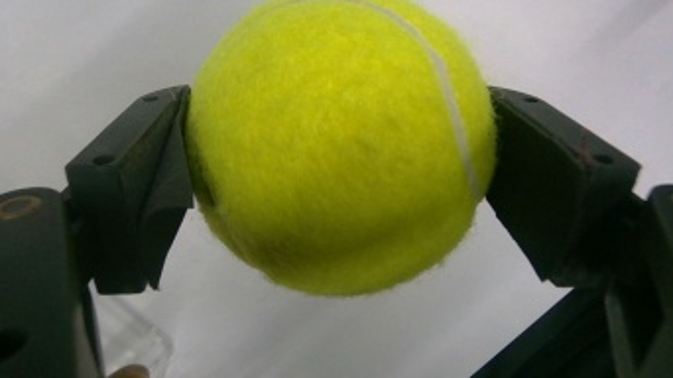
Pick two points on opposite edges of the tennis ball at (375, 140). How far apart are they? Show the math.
Physical size ≈ 6.7 cm
Opposite edges: (187, 140), (494, 140)
Size in the image = 494 - 187 = 307 px
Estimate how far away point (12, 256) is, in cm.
6.0
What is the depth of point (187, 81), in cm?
17.8
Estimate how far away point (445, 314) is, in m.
0.216
